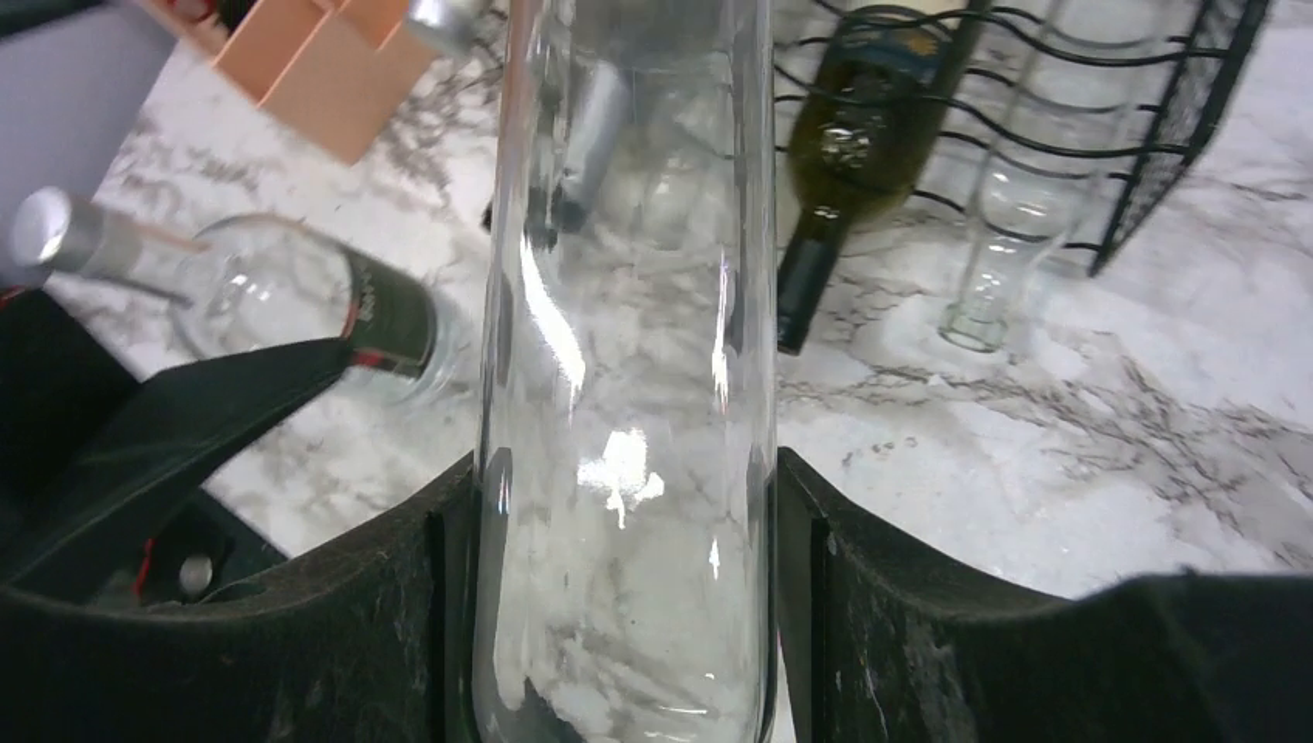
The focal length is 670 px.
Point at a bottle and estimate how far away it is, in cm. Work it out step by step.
Position in the image: (867, 123)
Endpoints: (792, 138), (912, 187)
Span in pixels = √((912 − 792)² + (187 − 138)²) = 130 px
Actual span ≈ 6.7 cm
Depth = focal length × actual span / span in pixels = 670 × 6.7 / 130 = 34.5 cm
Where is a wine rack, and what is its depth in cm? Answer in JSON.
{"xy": [1174, 109], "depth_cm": 36.0}
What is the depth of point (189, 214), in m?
0.576
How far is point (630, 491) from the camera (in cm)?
11.4
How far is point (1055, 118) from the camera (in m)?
0.380
